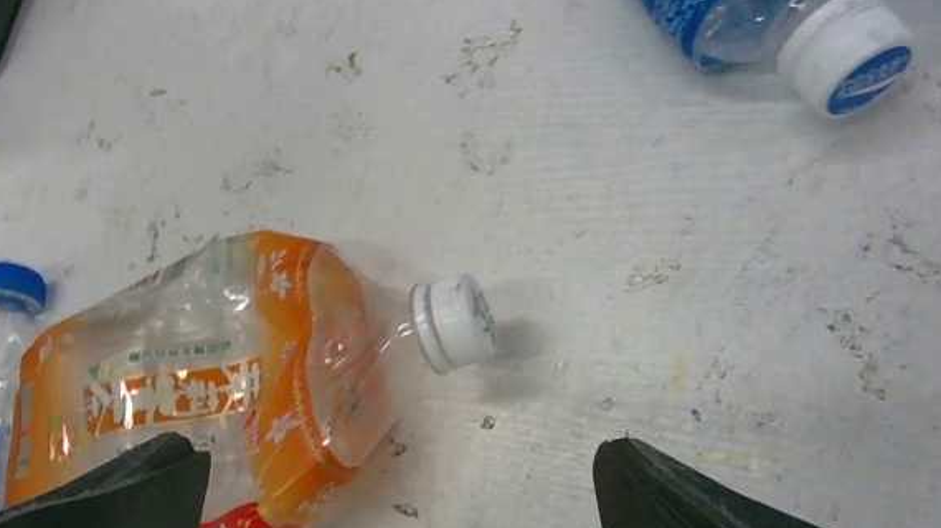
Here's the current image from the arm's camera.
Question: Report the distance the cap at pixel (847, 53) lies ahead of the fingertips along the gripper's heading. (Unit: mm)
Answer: Roughly 110 mm.

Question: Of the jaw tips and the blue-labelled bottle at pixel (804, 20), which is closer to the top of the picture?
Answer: The blue-labelled bottle at pixel (804, 20) is nearer the top of the picture than the jaw tips.

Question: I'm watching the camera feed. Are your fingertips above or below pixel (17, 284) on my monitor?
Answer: In the photo, the fingertips are below pixel (17, 284).

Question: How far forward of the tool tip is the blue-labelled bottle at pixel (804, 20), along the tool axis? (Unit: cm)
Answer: About 12.4 cm, forward only.

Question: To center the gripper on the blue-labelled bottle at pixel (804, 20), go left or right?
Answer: I'd say right.

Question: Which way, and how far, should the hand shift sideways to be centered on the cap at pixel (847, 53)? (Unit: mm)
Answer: Roughly 124 mm to the right for the cap at pixel (847, 53).

